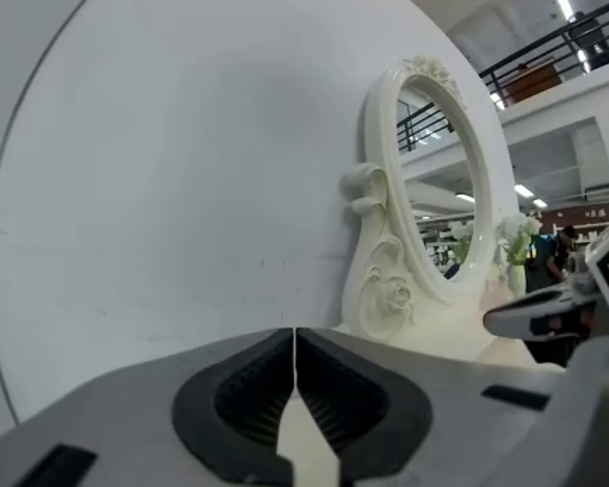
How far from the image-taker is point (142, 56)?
235 mm

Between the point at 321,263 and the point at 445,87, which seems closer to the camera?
the point at 321,263

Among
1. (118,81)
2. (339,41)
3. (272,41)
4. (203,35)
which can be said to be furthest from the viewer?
(339,41)

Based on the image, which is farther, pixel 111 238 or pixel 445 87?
pixel 445 87

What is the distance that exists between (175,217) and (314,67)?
43.1 cm

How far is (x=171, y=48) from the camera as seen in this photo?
0.841 feet

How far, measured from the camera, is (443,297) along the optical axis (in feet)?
1.397

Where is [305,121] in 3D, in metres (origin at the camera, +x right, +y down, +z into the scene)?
(0.005, -0.239, 0.370)

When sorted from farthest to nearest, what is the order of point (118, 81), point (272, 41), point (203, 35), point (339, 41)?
1. point (339, 41)
2. point (272, 41)
3. point (203, 35)
4. point (118, 81)

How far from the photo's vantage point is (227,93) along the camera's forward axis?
307 millimetres

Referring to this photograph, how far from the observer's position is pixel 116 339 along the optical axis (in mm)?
237

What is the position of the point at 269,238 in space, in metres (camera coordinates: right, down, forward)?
(-0.057, -0.008, 0.340)

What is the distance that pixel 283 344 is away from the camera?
0.325 feet

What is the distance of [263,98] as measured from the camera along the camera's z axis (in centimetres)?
33.5

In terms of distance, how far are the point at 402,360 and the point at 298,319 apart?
299 mm

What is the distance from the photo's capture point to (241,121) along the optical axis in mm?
319

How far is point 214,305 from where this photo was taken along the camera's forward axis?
302 mm

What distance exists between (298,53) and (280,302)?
526 millimetres

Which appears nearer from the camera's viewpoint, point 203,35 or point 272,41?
point 203,35

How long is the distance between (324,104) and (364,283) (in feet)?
1.200

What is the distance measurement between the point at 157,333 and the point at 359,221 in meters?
0.402

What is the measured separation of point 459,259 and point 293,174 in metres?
0.557

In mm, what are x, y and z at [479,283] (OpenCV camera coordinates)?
(491, 122, 504)
